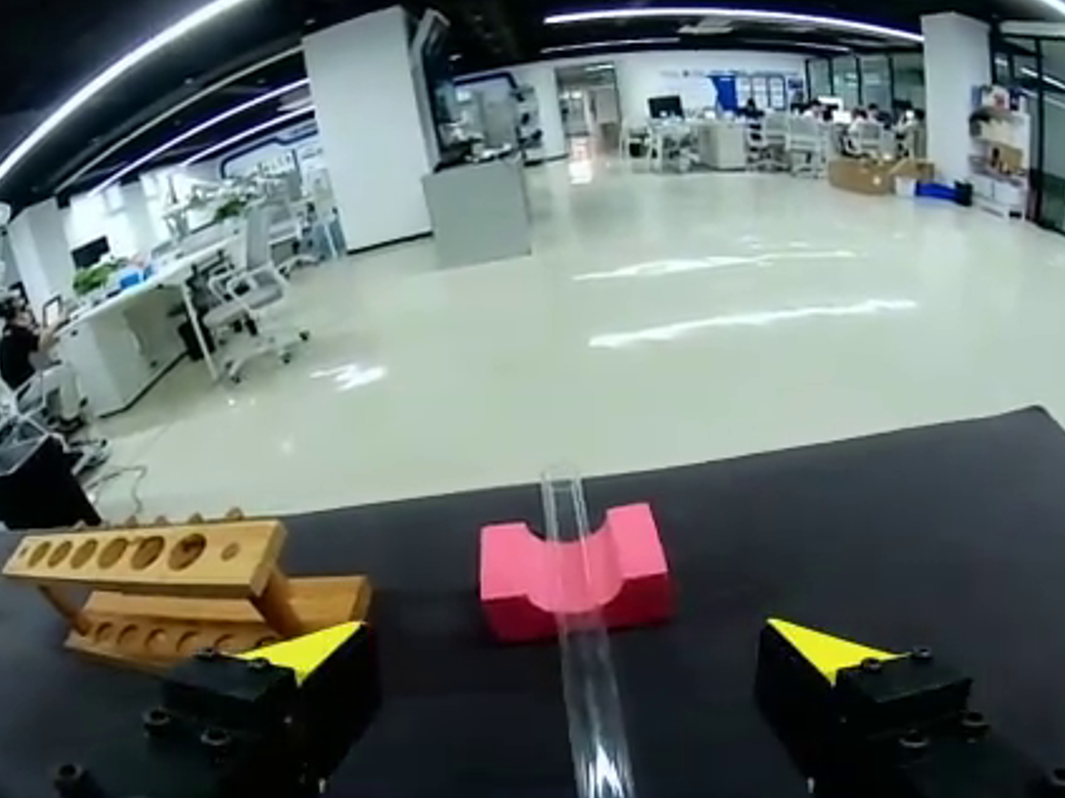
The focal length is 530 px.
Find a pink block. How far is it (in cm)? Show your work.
Position in the image: (532, 580)
Opposite edges: (482, 587), (666, 560)
Apparent size = √((666 - 482)² + (587 - 560)²) = 186 px
Actual size ≈ 7.8 cm
Depth = focal length · actual size / apparent size = 530 · 7.8 / 186 = 22.2 cm
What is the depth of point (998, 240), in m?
3.390
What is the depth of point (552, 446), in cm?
178.7
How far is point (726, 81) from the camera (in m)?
5.171
